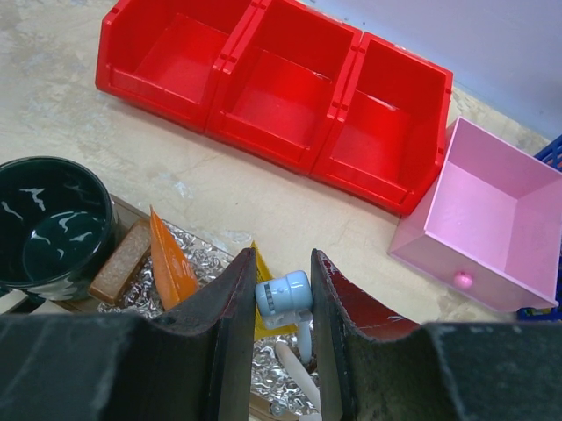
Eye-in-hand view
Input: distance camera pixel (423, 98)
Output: 44.1 cm
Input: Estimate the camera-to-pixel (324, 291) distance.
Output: 9.7 cm
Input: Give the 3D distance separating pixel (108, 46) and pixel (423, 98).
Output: 36.6 cm
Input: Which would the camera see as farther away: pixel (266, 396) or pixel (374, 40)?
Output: pixel (374, 40)
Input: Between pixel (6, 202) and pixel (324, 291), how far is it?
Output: 25.3 cm
